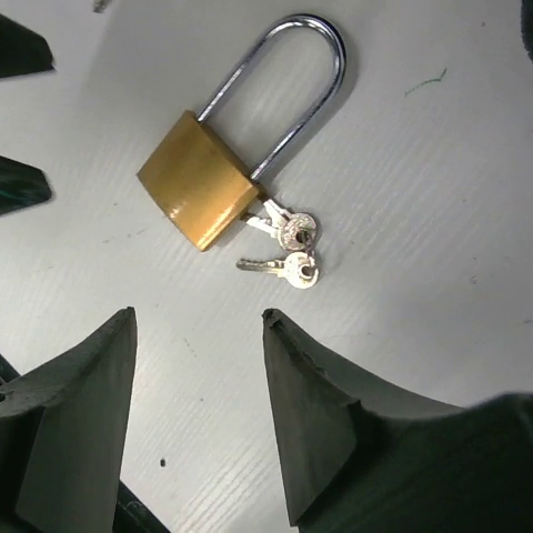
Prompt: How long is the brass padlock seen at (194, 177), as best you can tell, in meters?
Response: Around 0.113 meters

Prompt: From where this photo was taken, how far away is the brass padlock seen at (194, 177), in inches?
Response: Around 8.5 inches

